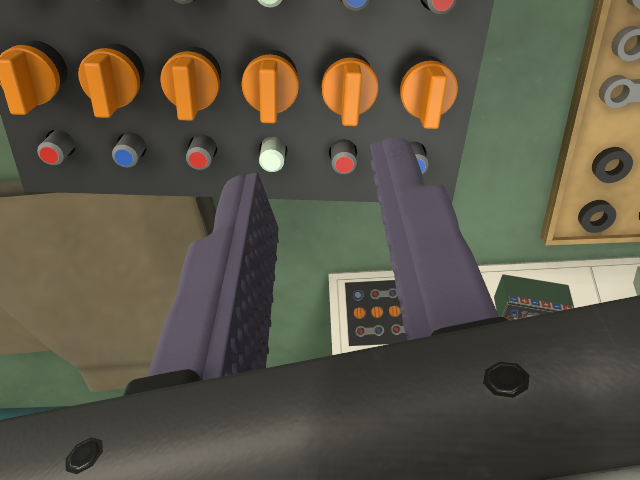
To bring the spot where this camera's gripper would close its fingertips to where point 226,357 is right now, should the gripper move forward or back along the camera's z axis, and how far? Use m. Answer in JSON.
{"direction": "back", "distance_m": 0.059}

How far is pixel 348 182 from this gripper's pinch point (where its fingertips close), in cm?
17.7

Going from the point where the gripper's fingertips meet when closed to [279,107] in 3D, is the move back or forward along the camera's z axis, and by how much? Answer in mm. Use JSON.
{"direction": "forward", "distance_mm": 128}

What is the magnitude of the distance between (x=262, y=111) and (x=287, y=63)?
0.093 feet

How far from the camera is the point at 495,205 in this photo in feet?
1.762

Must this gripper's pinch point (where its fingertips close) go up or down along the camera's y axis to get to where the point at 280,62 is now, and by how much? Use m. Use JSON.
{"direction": "up", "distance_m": 0.073}

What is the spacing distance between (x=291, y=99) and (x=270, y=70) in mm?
26

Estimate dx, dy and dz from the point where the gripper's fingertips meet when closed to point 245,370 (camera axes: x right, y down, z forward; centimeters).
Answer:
(-1.5, 3.9, -5.1)

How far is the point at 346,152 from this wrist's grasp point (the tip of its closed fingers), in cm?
15.2

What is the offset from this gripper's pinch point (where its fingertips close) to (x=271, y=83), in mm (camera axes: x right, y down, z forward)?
(-24, -60, 104)

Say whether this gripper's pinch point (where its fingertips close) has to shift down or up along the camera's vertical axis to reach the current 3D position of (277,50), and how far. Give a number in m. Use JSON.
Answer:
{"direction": "up", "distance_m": 0.085}

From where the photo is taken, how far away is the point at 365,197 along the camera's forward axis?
33.3cm

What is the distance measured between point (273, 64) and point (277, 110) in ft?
0.079

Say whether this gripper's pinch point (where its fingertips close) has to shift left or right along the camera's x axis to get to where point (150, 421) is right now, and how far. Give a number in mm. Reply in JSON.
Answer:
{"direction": "left", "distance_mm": 22}

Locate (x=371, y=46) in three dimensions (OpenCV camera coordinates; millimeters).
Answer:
(27, -101, 281)

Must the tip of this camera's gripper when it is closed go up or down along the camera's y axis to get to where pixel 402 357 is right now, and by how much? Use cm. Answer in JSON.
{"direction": "down", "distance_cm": 2.9}

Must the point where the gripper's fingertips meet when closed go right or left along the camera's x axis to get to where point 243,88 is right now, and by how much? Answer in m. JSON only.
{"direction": "left", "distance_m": 0.040}

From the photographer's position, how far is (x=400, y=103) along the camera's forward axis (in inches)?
11.76

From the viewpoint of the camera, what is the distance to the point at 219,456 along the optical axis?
0.060 metres

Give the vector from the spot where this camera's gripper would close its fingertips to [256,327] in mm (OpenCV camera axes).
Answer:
(-14, 33, -38)
